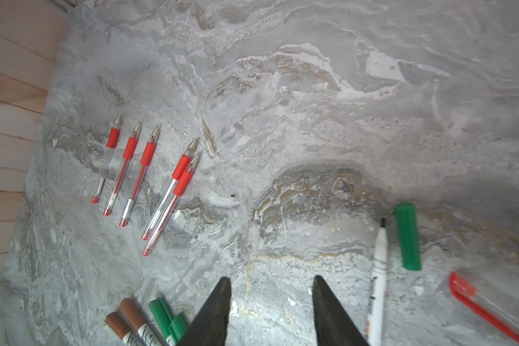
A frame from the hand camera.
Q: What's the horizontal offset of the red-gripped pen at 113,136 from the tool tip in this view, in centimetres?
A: 25.5 left
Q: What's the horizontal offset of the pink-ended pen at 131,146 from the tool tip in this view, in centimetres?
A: 21.0 left
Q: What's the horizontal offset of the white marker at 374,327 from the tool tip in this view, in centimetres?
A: 7.3 right
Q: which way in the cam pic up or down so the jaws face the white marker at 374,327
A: down
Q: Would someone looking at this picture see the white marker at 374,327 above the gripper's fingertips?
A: no
